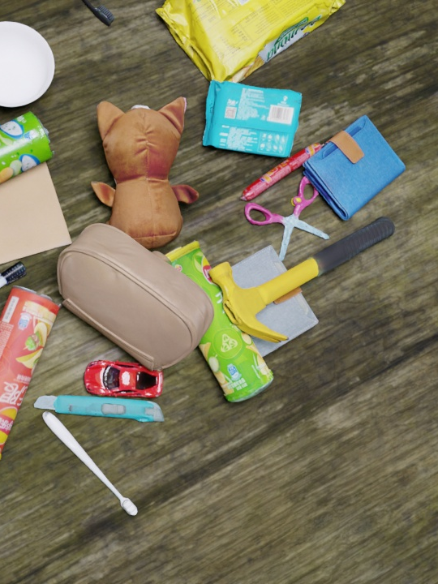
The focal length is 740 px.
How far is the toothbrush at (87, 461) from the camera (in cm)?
98.0
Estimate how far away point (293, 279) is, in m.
1.000
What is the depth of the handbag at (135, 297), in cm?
95.2
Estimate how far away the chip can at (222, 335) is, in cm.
100.1
